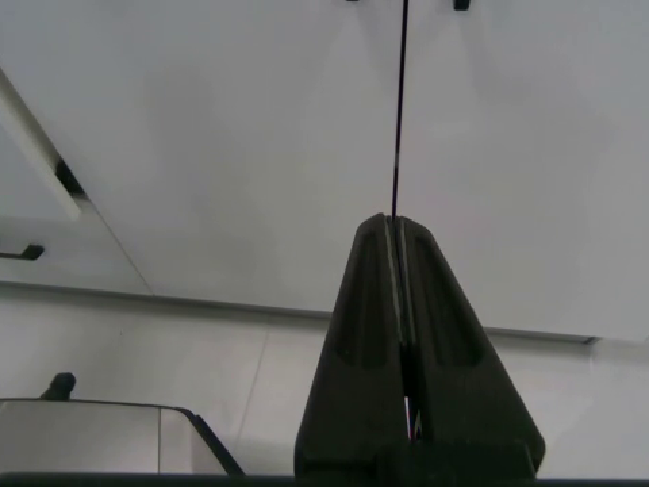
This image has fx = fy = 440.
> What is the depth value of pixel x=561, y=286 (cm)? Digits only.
62.3
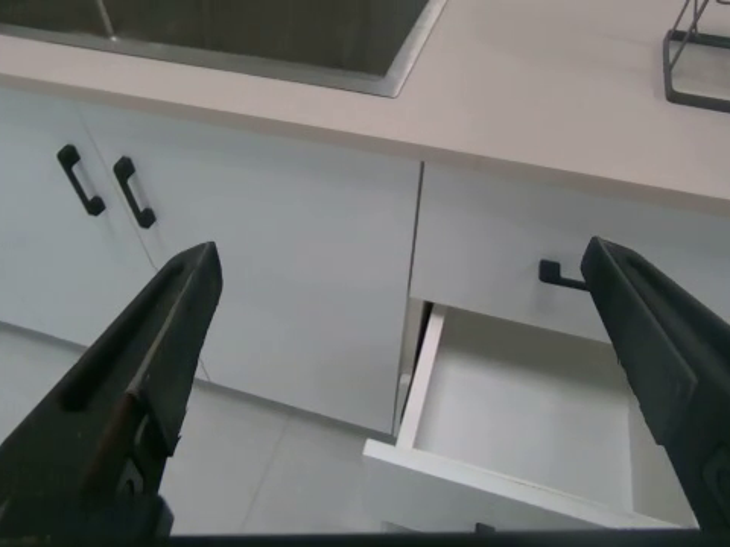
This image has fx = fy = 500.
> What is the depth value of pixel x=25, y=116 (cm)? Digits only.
54.5
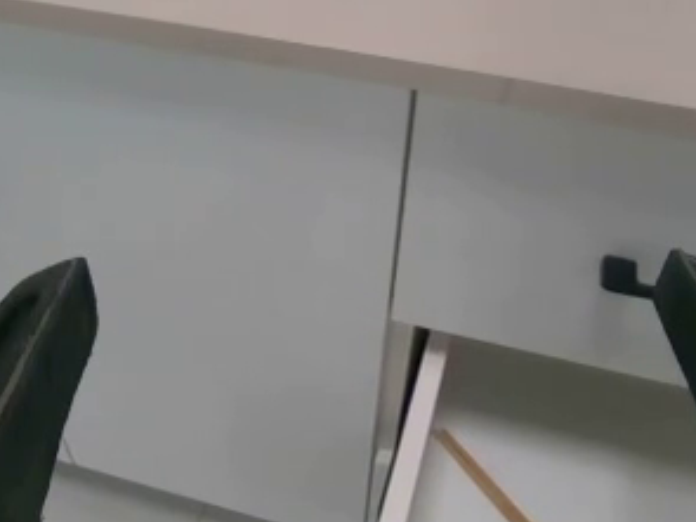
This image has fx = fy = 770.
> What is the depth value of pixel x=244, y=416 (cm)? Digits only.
71.7
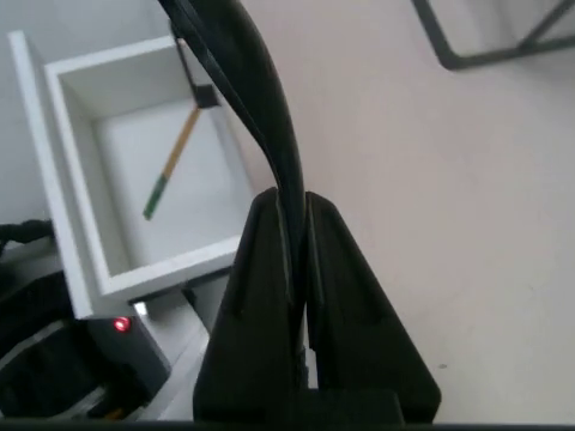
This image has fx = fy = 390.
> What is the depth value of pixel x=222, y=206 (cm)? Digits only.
61.8
